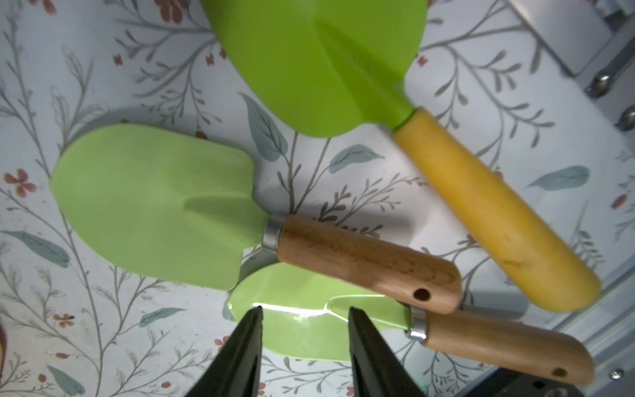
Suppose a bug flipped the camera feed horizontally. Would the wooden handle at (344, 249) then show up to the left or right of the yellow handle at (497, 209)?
right

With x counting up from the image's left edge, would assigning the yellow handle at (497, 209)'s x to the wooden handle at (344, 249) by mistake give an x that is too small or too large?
too large

